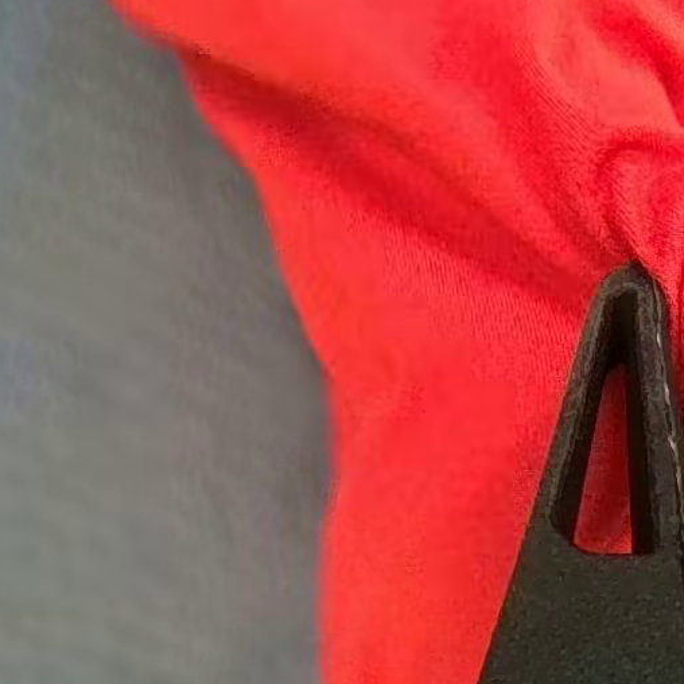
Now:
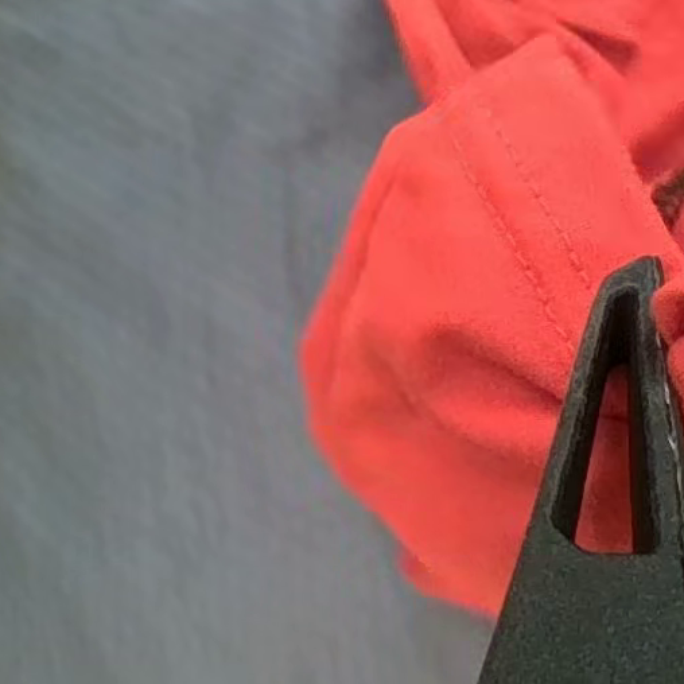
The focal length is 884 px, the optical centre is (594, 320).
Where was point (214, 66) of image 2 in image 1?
out of view
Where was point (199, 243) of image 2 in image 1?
out of view
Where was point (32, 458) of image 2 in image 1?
out of view
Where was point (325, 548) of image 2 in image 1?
out of view
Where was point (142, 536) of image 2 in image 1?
out of view
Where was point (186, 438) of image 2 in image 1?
out of view
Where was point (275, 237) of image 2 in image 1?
out of view
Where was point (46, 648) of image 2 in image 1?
out of view
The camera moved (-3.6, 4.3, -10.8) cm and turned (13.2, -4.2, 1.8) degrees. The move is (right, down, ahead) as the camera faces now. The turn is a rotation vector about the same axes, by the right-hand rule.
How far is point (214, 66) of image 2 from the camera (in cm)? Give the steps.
Same point in image 1: out of view, so can't triangulate
Depth by eye ≈ 29.4 cm
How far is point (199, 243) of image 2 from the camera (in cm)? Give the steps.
Same point in image 1: out of view, so can't triangulate
Depth by eye ≈ 27.9 cm
